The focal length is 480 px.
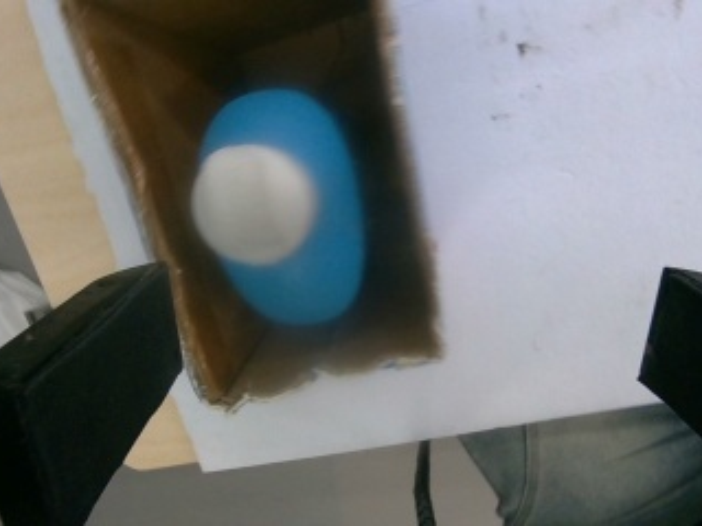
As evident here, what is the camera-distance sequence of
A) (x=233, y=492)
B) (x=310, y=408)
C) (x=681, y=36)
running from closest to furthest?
(x=681, y=36) < (x=310, y=408) < (x=233, y=492)

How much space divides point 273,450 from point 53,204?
0.838 ft

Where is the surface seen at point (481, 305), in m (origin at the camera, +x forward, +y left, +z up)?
(0.331, -0.091, -0.030)

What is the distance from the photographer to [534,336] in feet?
1.092

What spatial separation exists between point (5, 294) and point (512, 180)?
4.025 ft

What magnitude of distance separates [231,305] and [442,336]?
0.178 metres

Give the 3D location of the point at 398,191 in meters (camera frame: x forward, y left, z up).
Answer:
(0.315, -0.031, 0.047)

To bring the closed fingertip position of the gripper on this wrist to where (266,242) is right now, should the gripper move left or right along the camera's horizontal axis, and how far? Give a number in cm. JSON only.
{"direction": "left", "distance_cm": 3.6}

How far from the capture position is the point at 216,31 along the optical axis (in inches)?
9.28

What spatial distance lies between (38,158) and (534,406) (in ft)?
1.351

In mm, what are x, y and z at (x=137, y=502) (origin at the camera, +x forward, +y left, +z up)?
(1298, 580, -653)

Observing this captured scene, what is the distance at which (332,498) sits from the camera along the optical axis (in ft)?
3.988

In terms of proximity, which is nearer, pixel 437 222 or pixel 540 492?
pixel 437 222

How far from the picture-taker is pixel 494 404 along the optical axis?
350 millimetres

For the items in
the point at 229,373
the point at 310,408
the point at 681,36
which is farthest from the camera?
the point at 310,408

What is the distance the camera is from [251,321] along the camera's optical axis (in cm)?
22.3

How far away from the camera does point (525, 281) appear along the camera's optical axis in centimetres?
32.3

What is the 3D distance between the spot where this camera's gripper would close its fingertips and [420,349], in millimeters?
241

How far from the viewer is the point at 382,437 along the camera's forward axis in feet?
1.204

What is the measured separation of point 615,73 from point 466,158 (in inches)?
3.99

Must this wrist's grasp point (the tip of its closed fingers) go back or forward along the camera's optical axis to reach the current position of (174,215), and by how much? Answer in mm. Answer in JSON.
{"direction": "forward", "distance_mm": 73}

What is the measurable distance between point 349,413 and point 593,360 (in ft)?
0.596

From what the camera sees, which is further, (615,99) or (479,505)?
(479,505)

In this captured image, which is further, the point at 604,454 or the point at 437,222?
the point at 604,454

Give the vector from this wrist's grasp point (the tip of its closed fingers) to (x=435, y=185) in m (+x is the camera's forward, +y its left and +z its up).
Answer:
(0.200, -0.043, 0.059)

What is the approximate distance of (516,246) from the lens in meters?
0.318

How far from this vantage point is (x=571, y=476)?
18.29 inches
